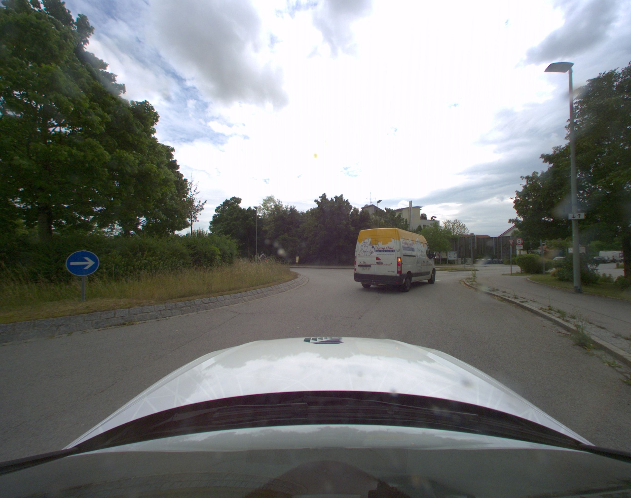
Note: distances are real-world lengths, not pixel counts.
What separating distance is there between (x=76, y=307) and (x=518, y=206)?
17.5 meters

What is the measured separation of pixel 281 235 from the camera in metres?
35.6

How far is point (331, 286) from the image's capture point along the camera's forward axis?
1026 centimetres

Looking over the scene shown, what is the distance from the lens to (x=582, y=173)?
11.7 metres

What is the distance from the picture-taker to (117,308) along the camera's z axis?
4.97m

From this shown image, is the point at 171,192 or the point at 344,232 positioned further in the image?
the point at 344,232

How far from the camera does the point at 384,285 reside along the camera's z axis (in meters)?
9.60

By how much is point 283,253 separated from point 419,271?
25485mm

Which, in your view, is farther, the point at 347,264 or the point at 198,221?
the point at 347,264

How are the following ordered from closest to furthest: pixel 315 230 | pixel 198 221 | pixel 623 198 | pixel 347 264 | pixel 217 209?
pixel 623 198 → pixel 198 221 → pixel 347 264 → pixel 315 230 → pixel 217 209

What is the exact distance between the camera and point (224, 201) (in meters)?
48.1

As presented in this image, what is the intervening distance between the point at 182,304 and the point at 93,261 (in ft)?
7.75

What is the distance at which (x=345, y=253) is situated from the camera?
113 ft

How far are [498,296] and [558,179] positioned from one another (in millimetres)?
6334

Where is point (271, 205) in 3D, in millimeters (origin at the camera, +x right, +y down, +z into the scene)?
(-8242, -6946, 39822)

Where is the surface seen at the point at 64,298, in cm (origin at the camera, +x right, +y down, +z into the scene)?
(-616, 122, 569)

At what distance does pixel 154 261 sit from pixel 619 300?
14.6 meters

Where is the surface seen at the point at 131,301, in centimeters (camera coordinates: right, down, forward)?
(-450, 127, 563)

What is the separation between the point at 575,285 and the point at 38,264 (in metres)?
19.4

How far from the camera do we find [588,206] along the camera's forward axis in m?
8.58

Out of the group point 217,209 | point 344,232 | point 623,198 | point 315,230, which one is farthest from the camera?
point 217,209

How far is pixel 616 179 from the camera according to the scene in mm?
8298

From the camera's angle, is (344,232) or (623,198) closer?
(623,198)
